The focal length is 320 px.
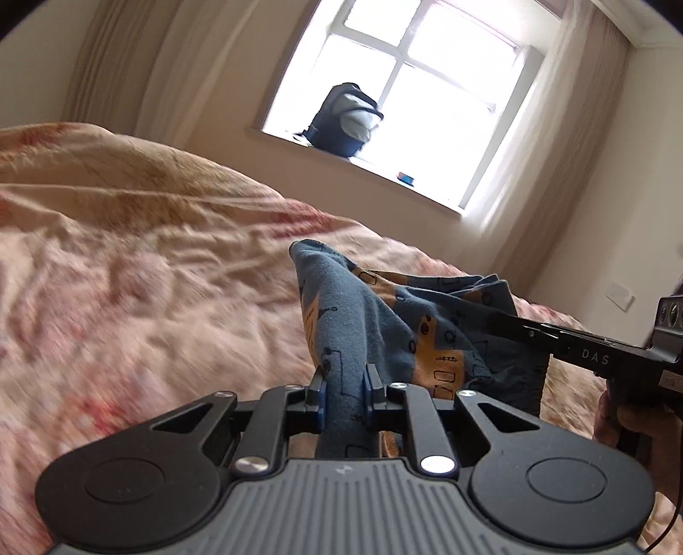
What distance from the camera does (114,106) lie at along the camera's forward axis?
115.5cm

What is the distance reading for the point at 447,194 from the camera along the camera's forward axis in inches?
89.91

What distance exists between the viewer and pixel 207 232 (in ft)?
1.201

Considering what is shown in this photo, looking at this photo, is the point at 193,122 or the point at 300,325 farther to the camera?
the point at 193,122

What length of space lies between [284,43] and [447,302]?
65.68 inches

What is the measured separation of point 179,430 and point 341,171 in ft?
5.430

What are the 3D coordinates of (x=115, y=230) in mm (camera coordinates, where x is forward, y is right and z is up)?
(292, -270, 76)

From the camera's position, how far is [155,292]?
25.4cm

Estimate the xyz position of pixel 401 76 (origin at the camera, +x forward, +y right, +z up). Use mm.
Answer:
(1903, 406, 1619)

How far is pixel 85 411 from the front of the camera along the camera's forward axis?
0.133 metres

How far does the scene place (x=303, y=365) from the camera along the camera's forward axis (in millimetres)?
266

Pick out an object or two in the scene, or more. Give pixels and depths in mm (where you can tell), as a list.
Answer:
- pink floral bedspread [128, 299]: 232 mm
- pants [342, 342]: 148 mm
- white wall plate [621, 296]

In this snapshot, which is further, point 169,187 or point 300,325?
point 169,187

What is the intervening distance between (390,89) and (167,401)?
2.410 metres

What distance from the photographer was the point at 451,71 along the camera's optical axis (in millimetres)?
1860

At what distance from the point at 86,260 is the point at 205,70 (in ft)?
4.847

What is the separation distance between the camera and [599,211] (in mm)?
1271

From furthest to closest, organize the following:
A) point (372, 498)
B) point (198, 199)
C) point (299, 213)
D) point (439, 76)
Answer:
1. point (439, 76)
2. point (299, 213)
3. point (198, 199)
4. point (372, 498)
